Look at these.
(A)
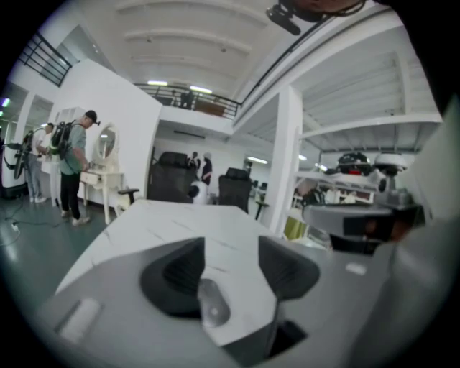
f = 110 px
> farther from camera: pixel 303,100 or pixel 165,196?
Pixel 303,100 is further away.
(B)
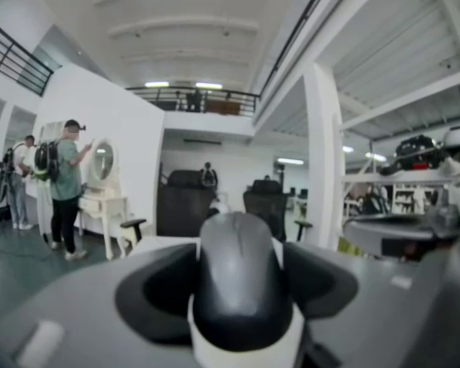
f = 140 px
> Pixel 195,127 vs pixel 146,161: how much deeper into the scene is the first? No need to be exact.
My estimate is 139cm.
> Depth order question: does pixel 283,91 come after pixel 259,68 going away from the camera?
No.
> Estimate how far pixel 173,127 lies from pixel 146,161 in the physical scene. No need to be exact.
173cm or so.
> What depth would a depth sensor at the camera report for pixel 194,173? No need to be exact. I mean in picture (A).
113cm from the camera.
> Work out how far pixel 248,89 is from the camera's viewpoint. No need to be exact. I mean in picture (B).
473cm.
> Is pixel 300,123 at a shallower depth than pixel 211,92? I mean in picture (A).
Yes.
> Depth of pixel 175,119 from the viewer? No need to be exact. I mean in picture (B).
Depth: 308cm.
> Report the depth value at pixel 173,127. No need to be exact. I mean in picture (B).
Looks like 308cm.
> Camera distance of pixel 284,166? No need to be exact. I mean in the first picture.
The depth is 108cm.
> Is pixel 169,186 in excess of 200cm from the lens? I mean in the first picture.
No.
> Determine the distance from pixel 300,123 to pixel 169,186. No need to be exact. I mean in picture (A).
Close to 171cm.
